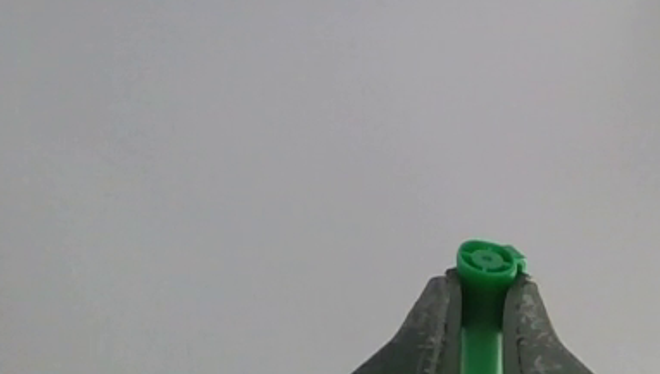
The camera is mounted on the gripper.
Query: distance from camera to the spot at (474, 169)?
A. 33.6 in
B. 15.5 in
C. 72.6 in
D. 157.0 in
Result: A
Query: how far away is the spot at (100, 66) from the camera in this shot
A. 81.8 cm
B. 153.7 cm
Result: A
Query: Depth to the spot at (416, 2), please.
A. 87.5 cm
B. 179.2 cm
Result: A
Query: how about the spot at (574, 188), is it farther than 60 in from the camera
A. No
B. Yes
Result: A
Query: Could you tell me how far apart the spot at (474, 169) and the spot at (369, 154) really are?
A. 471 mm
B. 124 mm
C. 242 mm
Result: B
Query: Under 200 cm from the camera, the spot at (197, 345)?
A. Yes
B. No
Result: A
